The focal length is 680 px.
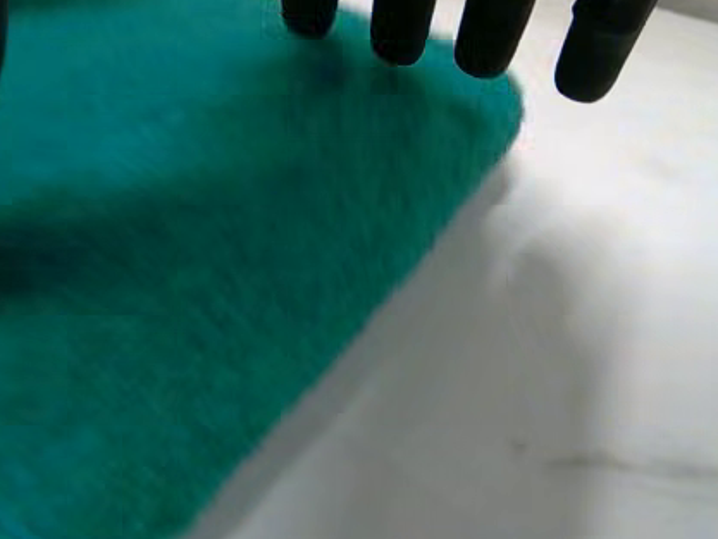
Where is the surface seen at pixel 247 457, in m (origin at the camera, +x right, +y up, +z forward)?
(-0.021, -0.035, 0.123)

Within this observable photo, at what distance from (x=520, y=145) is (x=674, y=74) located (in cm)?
17.7

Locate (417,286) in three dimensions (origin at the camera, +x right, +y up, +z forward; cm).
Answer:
(1.5, -0.5, 18.0)

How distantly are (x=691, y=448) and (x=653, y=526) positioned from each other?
1.05 inches

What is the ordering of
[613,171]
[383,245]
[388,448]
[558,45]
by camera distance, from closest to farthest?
[388,448] < [383,245] < [613,171] < [558,45]

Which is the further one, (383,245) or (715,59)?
(715,59)

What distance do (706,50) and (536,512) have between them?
425 mm

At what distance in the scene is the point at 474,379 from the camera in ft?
0.511

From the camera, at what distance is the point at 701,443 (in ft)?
0.502

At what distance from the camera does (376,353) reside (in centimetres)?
15.6

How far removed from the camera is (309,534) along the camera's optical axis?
0.115 meters

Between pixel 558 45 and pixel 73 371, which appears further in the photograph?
pixel 558 45

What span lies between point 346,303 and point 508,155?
0.126m

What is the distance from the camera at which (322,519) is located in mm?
118

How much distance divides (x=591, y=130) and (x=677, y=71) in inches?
5.49

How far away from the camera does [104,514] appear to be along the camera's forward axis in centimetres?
10.2

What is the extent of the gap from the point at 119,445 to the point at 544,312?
0.115m

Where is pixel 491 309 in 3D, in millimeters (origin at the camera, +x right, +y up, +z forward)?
(34, -10, 179)

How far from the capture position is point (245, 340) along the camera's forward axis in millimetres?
137

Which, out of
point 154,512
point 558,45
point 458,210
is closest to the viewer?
point 154,512

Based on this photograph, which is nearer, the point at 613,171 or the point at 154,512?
the point at 154,512

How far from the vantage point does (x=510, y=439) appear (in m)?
0.143

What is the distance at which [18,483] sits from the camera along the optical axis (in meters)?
0.100
